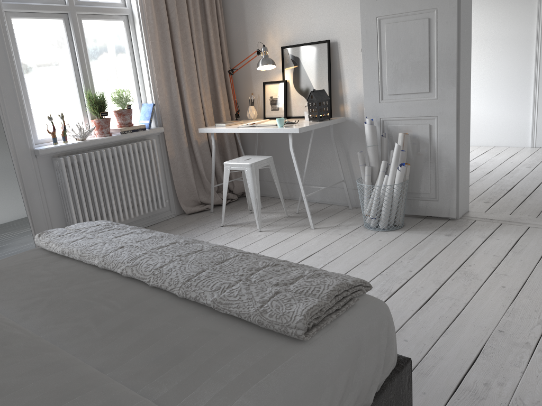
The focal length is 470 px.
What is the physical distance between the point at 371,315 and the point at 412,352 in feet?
2.71

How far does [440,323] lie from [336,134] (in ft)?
7.13

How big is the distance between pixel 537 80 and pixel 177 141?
432 centimetres

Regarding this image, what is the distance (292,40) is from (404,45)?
1.08 metres

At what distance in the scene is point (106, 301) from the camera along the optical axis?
141cm

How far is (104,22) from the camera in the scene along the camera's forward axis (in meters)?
3.76

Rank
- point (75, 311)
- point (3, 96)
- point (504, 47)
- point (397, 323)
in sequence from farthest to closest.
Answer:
point (504, 47)
point (3, 96)
point (397, 323)
point (75, 311)

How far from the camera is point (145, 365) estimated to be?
1.09 metres

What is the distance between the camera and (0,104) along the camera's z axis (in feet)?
10.2

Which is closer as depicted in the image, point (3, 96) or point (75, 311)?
point (75, 311)

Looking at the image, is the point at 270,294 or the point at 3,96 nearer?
the point at 270,294

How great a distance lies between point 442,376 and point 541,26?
5.12 meters

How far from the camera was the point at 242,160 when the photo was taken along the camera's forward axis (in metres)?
3.73

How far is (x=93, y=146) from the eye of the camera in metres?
3.62

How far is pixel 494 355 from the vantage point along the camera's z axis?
1.88 m

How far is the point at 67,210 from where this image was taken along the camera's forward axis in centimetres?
350

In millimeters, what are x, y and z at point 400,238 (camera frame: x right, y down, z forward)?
(893, 253, 3226)

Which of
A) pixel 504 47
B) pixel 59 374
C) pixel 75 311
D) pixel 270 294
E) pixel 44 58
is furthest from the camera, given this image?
pixel 504 47

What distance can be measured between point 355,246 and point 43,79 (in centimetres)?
255

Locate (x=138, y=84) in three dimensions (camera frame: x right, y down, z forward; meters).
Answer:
(-1.13, -1.00, 4.02)

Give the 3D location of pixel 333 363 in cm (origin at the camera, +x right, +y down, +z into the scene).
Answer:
(14, 38, 109)

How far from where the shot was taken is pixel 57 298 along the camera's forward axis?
1.46 meters

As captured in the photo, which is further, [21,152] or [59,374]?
[21,152]
